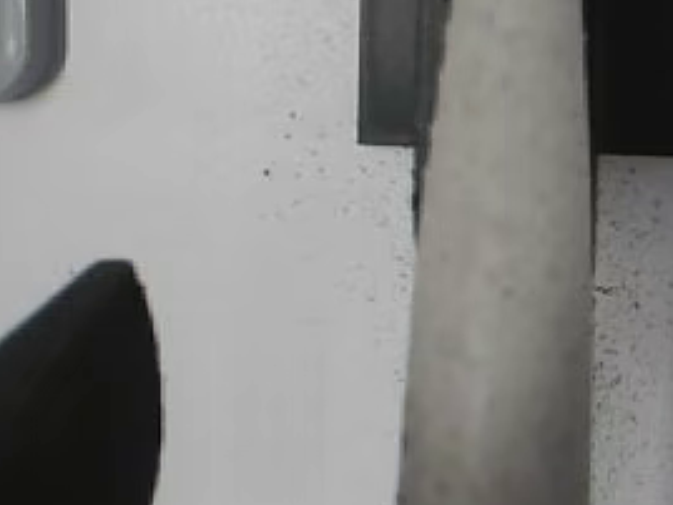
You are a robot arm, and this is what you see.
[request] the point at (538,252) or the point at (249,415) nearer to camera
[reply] The point at (538,252) is nearer.
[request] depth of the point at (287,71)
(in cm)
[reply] Looks like 25.9 cm.
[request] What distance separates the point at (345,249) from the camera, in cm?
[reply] That's 26.5 cm.
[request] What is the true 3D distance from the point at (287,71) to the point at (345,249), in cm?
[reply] Approximately 4.0 cm.
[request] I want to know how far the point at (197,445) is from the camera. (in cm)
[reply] About 28.1 cm from the camera.
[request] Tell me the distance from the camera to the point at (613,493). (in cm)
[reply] Depth: 26.4 cm.
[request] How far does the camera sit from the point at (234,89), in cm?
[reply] I'd say 26.3 cm.
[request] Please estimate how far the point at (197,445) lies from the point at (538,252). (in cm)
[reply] Approximately 17.9 cm.
